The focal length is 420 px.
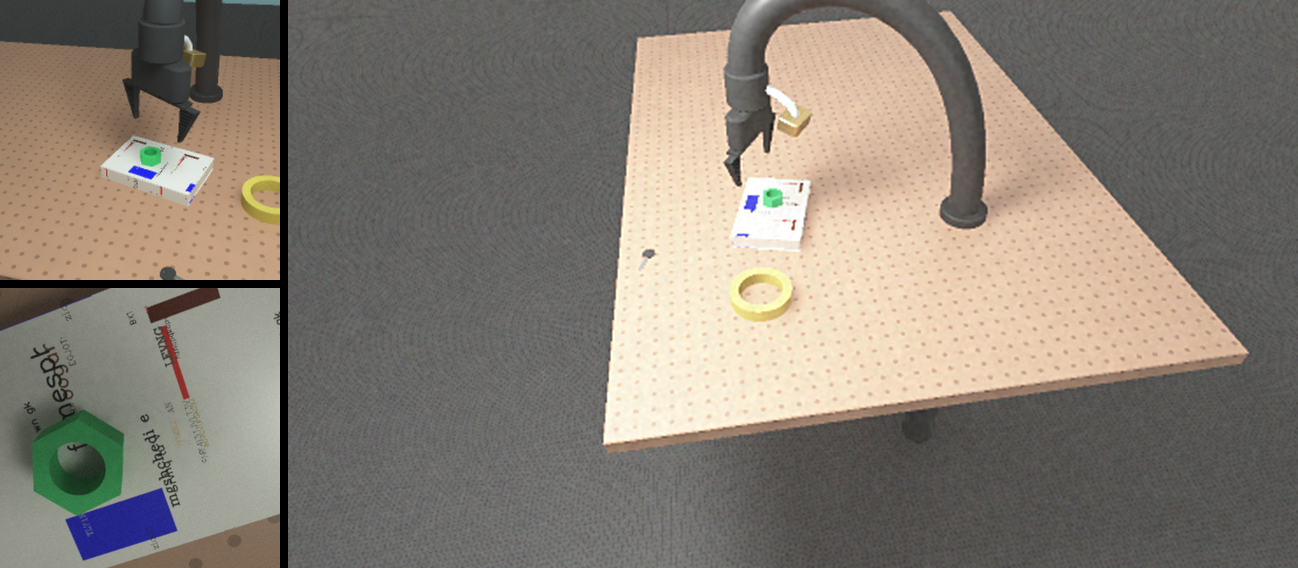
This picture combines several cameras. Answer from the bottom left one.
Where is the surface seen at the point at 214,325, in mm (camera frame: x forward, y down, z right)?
(187, -45, 33)

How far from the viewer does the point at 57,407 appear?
19.6cm

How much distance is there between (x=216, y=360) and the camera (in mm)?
191

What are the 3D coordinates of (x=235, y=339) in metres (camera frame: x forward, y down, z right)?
(0.189, -0.039, 0.042)

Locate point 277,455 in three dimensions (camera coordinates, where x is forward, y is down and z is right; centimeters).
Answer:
(20.3, 1.3, 6.5)

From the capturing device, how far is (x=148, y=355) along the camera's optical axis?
0.190m

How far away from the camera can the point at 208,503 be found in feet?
0.685

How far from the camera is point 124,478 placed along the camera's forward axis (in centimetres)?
20.5

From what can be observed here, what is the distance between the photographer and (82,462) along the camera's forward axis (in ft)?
0.666

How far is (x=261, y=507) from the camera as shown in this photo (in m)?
0.209

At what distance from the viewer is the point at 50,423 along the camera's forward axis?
19.8 cm

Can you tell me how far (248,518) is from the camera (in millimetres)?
211
